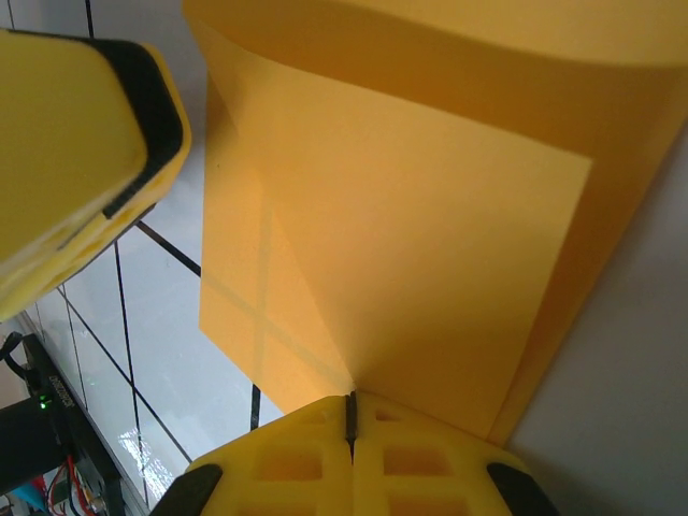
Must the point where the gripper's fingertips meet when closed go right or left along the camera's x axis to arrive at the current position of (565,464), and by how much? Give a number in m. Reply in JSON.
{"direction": "right", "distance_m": 0.032}

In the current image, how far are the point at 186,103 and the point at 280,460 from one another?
0.09m

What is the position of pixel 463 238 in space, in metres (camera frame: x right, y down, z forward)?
(0.019, -0.004, 0.065)

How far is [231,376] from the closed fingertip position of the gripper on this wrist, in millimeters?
57

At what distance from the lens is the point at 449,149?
63 millimetres

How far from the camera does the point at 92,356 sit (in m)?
0.26

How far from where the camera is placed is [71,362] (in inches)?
12.48

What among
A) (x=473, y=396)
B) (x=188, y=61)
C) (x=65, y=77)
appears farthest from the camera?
(x=188, y=61)

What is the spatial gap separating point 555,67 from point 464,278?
3.1 cm

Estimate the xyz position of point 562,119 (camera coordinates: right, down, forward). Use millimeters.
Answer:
(27, -18, 53)

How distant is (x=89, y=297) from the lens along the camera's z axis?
0.760 ft

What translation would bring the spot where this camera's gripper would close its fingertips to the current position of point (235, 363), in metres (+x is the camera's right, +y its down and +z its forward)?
(-0.035, -0.003, 0.037)

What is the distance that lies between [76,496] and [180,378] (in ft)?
0.95

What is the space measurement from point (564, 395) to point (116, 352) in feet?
0.73

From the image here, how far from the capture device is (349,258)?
8.3 centimetres

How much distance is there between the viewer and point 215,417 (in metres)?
0.15

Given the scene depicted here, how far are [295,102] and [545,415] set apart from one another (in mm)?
71

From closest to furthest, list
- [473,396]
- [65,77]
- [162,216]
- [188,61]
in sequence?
[65,77] < [473,396] < [188,61] < [162,216]

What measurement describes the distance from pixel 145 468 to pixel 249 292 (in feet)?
0.63

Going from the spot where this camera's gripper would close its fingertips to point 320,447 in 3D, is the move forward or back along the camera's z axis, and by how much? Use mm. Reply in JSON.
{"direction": "back", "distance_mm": 24}

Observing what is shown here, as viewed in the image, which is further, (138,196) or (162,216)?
(162,216)

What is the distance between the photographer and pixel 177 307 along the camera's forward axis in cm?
15.1

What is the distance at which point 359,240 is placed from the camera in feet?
0.26

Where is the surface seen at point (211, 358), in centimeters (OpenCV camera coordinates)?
(-4.4, 3.2, 14.2)

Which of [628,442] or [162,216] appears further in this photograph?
[162,216]

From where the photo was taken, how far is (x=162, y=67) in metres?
0.06
